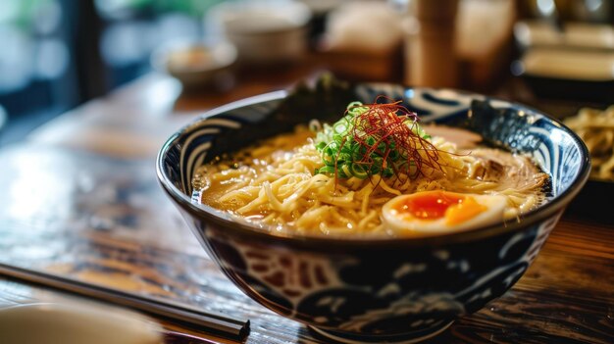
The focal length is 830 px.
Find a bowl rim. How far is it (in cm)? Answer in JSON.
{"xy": [368, 241], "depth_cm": 34.6}
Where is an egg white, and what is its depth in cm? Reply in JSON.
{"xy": [440, 222], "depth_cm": 38.4}
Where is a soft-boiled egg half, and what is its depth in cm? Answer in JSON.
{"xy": [442, 212], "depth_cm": 39.6}
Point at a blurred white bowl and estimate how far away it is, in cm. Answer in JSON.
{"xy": [195, 62], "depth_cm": 94.0}
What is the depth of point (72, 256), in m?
0.526
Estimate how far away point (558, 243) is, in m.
0.501
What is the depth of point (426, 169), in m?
0.458
